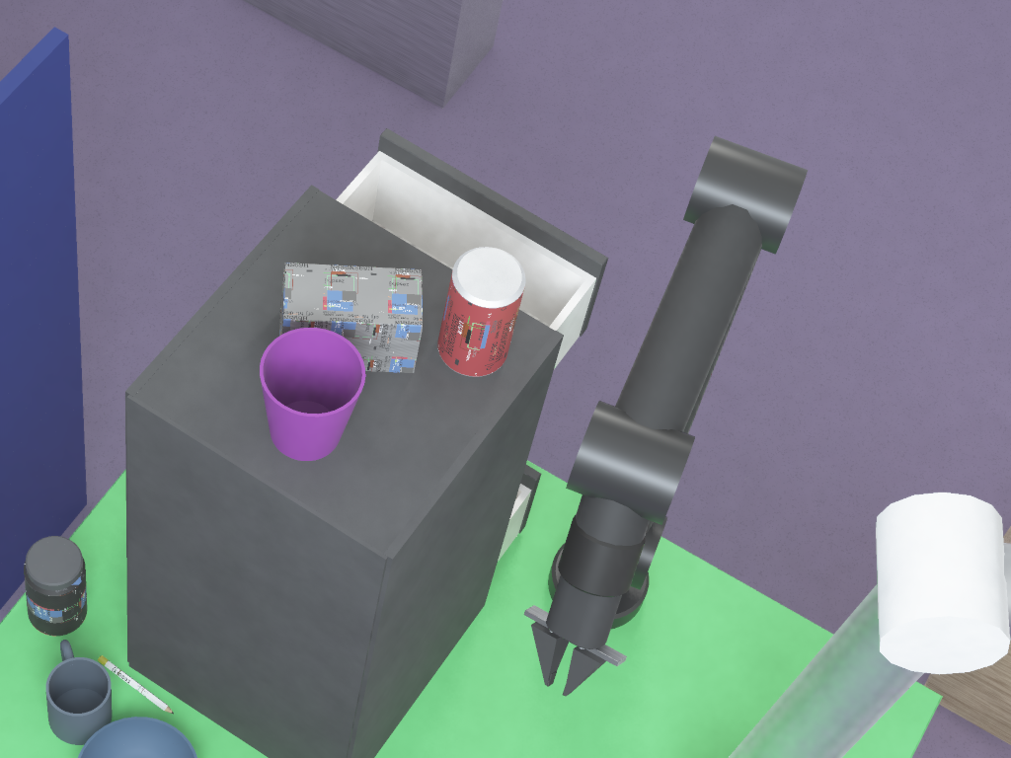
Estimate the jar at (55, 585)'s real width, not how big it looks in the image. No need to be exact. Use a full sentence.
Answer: The jar at (55, 585) measures 6 cm across.
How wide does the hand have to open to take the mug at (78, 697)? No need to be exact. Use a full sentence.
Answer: The mug at (78, 697) is roughly 7 cm across.
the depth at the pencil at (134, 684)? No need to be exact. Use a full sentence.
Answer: The pencil at (134, 684) lies at roughly 243 cm from the camera.
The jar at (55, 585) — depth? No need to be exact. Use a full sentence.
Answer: The camera sees the jar at (55, 585) at a depth of 236 cm.
